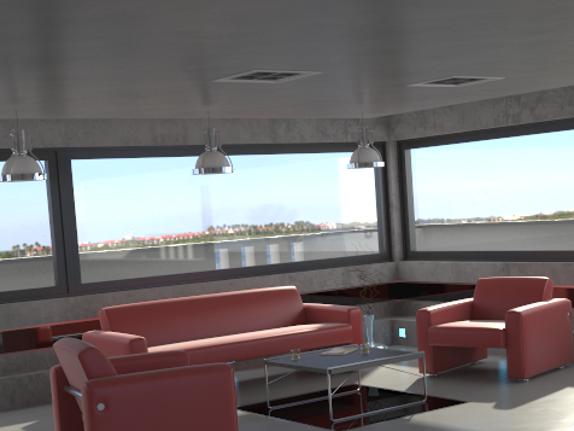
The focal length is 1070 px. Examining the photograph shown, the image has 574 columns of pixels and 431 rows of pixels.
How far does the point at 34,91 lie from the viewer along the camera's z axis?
7687mm

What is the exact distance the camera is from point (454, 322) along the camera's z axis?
10189mm

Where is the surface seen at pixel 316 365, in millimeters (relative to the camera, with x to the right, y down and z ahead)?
(242, 1227, 8723)

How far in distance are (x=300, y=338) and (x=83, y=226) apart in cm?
258

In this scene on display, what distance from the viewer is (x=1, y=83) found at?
7.20m

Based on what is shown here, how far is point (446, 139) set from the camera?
41.3 feet

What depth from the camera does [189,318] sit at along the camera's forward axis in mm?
10651

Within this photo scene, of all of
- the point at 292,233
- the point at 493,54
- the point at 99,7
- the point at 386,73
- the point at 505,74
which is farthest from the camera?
the point at 292,233

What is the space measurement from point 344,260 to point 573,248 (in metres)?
2.95

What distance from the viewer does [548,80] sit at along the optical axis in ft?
29.1

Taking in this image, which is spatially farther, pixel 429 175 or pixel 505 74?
pixel 429 175

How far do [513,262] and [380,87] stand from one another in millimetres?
3715

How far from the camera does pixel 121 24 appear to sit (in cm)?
525

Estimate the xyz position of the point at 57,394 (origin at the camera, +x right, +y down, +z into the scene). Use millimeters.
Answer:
(-1684, 1315, 7928)

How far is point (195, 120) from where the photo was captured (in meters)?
11.8

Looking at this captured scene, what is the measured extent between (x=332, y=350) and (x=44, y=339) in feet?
10.1

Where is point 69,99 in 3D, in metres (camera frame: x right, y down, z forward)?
(-1.64, -0.87, 8.33)

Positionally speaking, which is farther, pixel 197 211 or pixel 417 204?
pixel 417 204

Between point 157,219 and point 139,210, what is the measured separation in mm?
225

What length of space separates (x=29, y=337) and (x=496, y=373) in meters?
4.57

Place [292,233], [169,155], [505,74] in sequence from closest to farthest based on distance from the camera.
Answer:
[505,74]
[169,155]
[292,233]

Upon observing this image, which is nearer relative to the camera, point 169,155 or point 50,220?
point 50,220

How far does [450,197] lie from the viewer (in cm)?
1266
